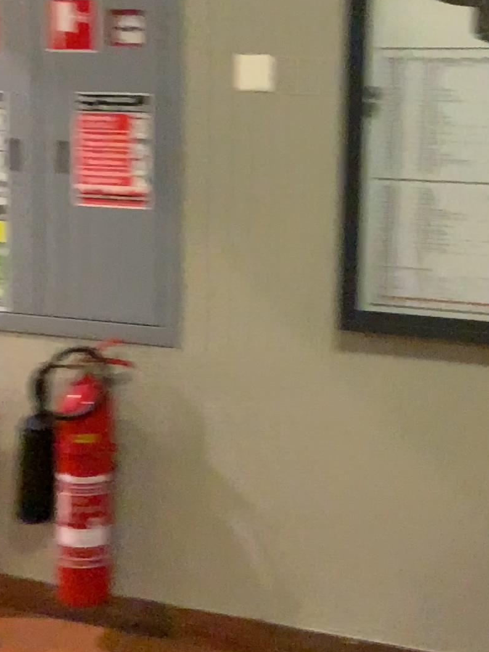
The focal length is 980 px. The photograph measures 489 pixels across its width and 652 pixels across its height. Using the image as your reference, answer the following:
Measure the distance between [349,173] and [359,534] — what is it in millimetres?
888

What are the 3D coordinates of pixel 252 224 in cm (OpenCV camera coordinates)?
(2, -25, 242)

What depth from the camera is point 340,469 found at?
2.47m

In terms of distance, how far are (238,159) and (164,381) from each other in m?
0.61

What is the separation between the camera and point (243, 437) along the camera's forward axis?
8.36ft

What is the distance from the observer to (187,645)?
2.64 m

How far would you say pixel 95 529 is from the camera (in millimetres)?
2685

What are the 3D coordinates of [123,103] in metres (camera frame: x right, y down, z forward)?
(-0.31, -0.56, 2.46)

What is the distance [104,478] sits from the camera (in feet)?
8.76

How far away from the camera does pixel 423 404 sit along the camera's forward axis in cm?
237

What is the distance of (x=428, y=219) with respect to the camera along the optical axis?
227 cm

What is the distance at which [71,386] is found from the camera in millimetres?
2601

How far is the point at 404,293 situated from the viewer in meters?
2.33

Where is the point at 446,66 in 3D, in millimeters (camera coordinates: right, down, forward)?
(459, -585, 2173)
